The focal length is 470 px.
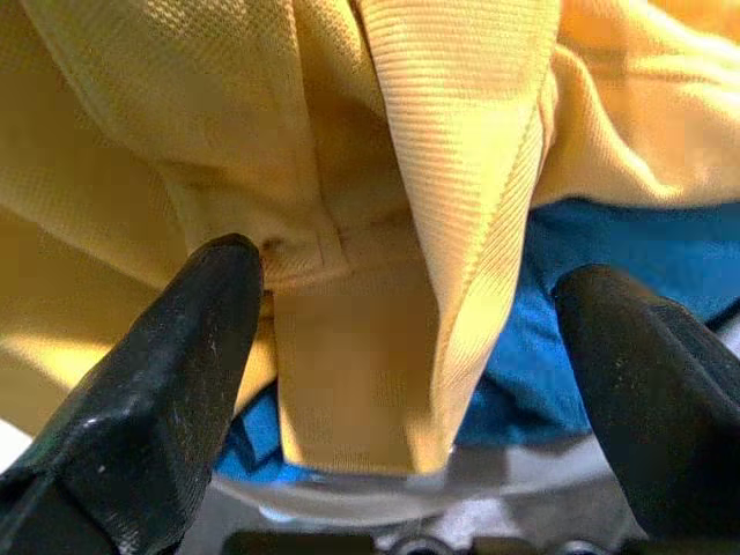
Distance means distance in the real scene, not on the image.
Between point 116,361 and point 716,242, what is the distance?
0.441ft

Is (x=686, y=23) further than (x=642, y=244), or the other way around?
(x=642, y=244)

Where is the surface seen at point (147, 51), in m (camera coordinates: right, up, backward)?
(-0.031, 0.031, -0.066)

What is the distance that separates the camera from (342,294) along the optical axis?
0.375 feet

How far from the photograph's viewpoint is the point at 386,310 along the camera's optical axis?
0.366ft

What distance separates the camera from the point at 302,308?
11.5 centimetres

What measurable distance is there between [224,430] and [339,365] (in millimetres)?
37

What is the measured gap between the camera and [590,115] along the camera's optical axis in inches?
3.56

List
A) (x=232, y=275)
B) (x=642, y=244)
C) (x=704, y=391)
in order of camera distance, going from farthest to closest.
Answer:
(x=642, y=244), (x=232, y=275), (x=704, y=391)

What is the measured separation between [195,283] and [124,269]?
0.112 ft

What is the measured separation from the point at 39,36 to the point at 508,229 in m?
0.079

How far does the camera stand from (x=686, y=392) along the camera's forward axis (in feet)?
0.207

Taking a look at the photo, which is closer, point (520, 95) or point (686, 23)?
point (520, 95)

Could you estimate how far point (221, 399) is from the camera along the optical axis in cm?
7.8

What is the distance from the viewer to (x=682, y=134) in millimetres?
92

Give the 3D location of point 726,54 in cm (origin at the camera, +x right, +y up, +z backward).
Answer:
(6.6, 4.0, -8.6)

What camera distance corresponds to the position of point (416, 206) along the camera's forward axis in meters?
0.074

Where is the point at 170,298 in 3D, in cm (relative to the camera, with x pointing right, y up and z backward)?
(-3.1, -0.5, -7.4)

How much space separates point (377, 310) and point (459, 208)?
0.048 meters

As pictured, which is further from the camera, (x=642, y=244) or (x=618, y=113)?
(x=642, y=244)

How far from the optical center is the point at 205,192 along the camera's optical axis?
98 millimetres

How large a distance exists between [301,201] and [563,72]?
2.26 inches

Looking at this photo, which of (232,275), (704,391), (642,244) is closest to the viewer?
(704,391)
